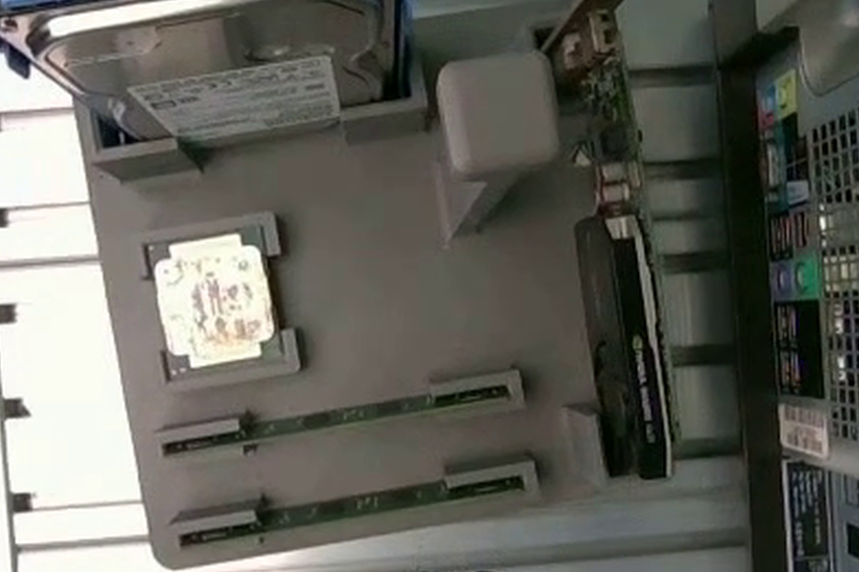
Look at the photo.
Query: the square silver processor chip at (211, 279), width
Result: ~4.5 cm
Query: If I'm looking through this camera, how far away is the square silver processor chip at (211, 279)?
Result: ~34.0 cm
